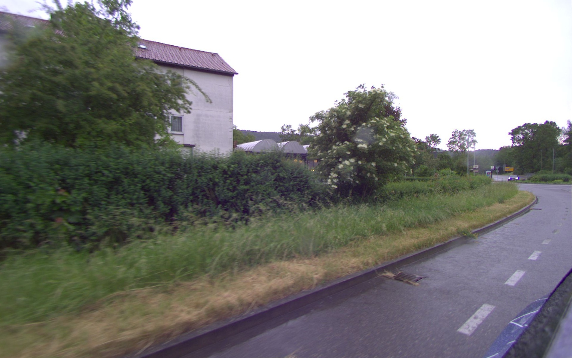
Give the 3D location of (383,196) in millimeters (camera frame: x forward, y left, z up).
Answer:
(11986, -4123, -827)

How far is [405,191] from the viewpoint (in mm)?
13201

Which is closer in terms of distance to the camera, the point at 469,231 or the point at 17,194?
the point at 17,194

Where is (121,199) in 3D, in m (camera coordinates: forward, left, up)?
(5.62, 3.05, -0.44)

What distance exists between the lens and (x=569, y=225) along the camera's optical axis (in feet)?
30.7

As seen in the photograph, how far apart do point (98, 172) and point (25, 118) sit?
5.25 feet

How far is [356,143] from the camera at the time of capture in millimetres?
9633

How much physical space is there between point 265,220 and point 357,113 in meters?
4.99

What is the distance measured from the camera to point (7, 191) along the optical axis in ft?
15.0

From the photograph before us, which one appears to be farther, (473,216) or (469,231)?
(473,216)

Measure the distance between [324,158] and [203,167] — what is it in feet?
16.6

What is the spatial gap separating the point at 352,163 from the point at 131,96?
249 inches

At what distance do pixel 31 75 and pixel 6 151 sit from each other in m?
1.32

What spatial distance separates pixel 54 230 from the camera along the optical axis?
4.82m

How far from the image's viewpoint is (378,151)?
10.0 meters

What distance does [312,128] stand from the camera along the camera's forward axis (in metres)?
11.0

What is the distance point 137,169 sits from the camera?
574cm

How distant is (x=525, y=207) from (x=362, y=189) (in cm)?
916

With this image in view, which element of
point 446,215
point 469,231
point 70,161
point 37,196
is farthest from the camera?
point 446,215

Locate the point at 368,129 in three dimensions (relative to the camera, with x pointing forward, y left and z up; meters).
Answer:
(9.24, -2.68, 1.39)

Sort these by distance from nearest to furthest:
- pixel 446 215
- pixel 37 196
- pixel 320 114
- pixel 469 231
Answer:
pixel 37 196 → pixel 469 231 → pixel 446 215 → pixel 320 114

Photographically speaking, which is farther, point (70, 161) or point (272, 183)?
point (272, 183)

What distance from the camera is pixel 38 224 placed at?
15.5 ft
